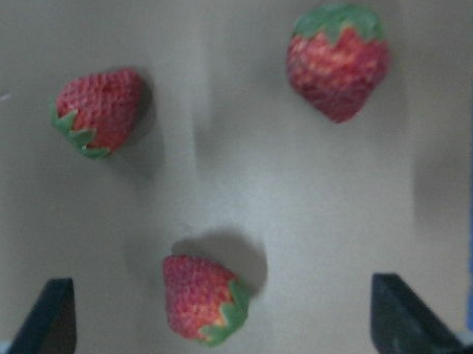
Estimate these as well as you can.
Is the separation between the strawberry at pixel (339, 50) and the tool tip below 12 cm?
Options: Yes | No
Yes
